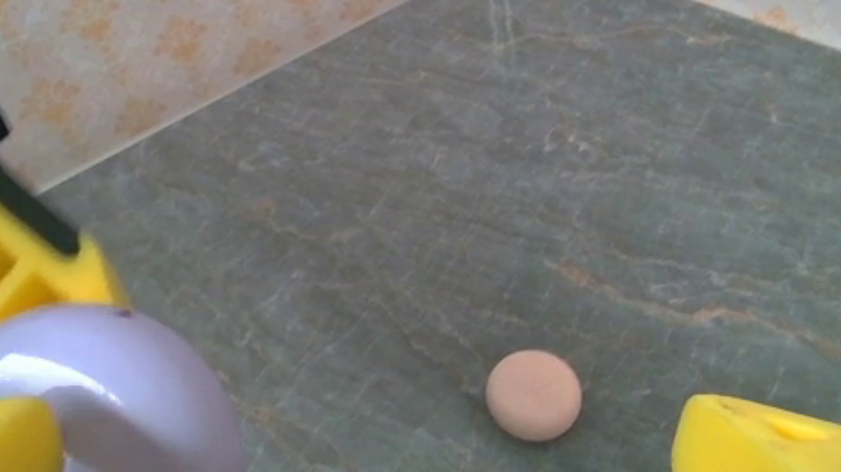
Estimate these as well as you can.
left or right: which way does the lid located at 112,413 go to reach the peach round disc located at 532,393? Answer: right
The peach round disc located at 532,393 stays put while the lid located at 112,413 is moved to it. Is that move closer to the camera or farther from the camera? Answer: farther
